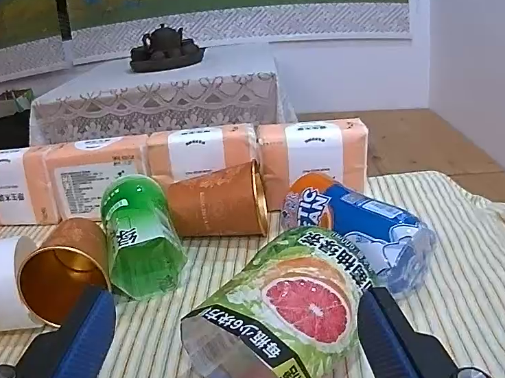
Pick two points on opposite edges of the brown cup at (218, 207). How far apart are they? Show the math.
Physical size ≈ 6.0 cm
Edges: (210, 173), (225, 235)
Size in the image = √((225 − 210)² + (235 − 173)²) = 64 px
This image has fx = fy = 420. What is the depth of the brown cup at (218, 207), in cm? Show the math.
Depth = focal length × physical size ÷ size in the image = 420 × 6.0 ÷ 64 = 39.4 cm
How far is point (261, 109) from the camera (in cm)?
109.3
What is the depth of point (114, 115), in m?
1.136
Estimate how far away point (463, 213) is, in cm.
40.6
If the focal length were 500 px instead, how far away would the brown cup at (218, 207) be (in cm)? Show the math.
Depth = focal length × physical size ÷ size in the image = 500 × 6.0 ÷ 64 = 46.9 cm
